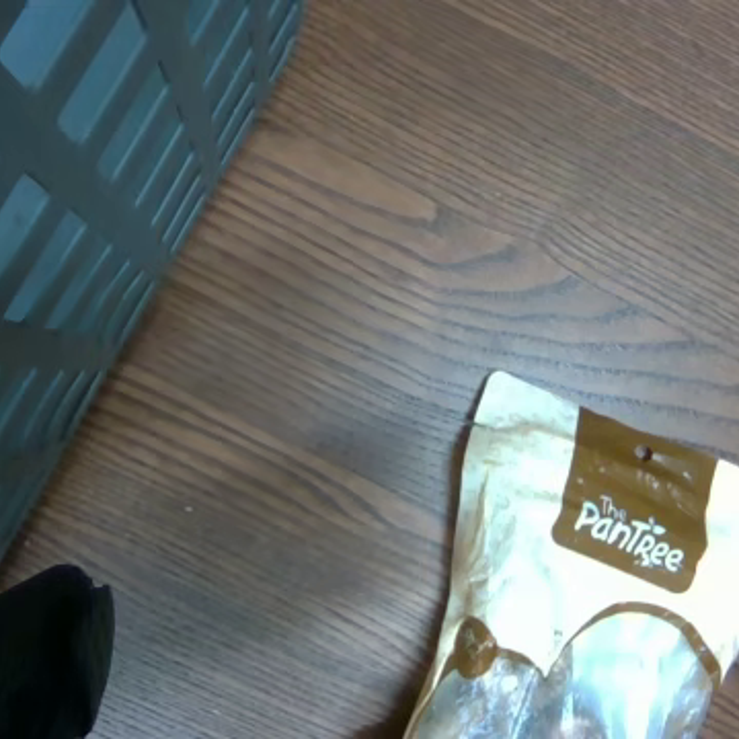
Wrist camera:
Operator: Suppose the grey basket near x=1, y=134 gets flicked horizontally so it leaves the picture as soon as possible. Does it go right or left?
Robot: left
Operator: Suppose the picture is shown in a mirror. Does the packet near x=627, y=534 then appear on the right?
Robot: no
